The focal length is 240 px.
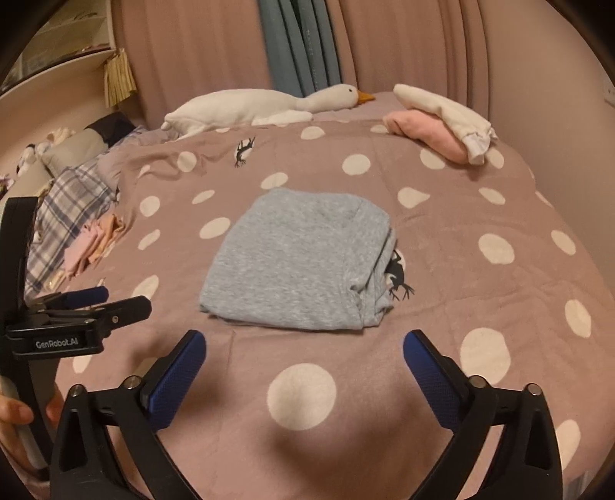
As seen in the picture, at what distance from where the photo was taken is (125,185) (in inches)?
24.71

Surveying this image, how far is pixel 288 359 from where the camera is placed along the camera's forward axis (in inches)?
9.06

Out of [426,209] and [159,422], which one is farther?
[426,209]

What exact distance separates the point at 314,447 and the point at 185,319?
231mm

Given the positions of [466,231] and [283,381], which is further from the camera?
[466,231]

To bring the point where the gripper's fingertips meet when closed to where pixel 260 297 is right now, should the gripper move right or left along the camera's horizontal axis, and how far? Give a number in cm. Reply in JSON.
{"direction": "left", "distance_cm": 5.5}

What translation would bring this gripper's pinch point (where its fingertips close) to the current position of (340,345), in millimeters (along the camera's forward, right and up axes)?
(104, 33, -49)

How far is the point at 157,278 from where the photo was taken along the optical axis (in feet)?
1.185

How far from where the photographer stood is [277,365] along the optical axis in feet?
0.743

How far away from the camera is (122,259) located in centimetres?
43.9

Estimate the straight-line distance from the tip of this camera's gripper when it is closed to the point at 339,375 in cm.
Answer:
11.2

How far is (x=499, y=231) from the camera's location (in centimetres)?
30.0

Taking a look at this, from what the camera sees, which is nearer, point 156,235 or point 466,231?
point 466,231

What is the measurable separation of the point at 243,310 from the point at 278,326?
1.68 inches

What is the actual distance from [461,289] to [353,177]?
344mm

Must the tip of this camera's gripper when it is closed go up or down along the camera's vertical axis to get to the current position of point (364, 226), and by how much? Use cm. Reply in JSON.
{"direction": "up", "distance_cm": 8.2}

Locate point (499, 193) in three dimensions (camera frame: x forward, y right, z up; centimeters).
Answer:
(37.3, 41.7, 15.0)

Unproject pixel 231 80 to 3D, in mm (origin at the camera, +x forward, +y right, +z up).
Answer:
(1047, -458, 1083)

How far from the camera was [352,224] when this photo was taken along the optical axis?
306mm

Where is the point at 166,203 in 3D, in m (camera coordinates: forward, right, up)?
(0.591, -0.417, 0.173)

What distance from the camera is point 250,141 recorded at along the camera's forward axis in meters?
0.608

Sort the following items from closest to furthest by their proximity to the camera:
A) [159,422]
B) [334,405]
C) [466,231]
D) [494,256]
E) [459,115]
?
[159,422] → [334,405] → [494,256] → [466,231] → [459,115]

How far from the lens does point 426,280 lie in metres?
0.271

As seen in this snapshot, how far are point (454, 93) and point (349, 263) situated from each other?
4.771ft

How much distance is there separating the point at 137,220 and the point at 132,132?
39.95 inches

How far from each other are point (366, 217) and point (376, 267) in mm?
73

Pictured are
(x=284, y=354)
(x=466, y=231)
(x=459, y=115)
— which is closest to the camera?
(x=284, y=354)
